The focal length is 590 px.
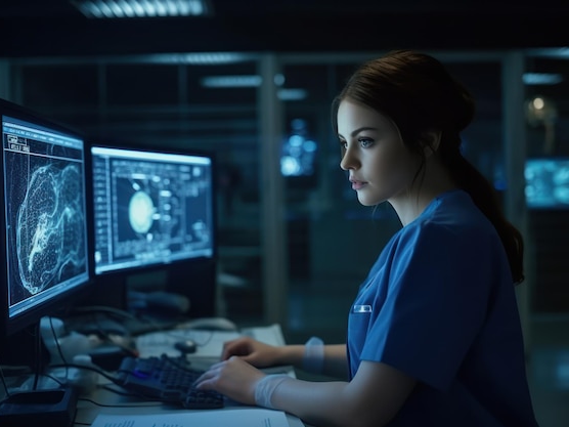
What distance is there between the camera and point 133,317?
182 cm

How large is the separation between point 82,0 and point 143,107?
2.26 meters

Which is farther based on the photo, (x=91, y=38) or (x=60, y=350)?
(x=91, y=38)

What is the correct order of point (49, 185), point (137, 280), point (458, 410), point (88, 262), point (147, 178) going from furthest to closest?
point (137, 280), point (147, 178), point (88, 262), point (49, 185), point (458, 410)

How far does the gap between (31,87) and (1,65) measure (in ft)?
1.28

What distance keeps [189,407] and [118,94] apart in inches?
232

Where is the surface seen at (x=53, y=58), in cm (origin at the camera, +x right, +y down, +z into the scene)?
(-177, -119, 453)

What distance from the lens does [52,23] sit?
173 inches

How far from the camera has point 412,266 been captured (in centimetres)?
90

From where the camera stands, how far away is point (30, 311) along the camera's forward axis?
1056 millimetres

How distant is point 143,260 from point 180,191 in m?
0.27

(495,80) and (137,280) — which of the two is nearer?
(137,280)

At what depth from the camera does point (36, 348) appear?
1224mm

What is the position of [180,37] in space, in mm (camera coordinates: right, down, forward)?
(-777, -1318, 4393)

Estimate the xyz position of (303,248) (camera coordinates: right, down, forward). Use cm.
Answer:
(22, 40, 673)

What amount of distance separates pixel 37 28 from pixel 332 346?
157 inches

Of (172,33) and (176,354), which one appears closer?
(176,354)

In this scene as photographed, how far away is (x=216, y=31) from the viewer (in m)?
4.40

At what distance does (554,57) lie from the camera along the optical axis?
482 centimetres

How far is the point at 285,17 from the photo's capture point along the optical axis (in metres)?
4.41

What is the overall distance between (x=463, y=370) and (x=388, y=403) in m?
0.15

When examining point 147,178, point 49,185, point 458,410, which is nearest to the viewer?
point 458,410

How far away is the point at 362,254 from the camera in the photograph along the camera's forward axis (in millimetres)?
5846
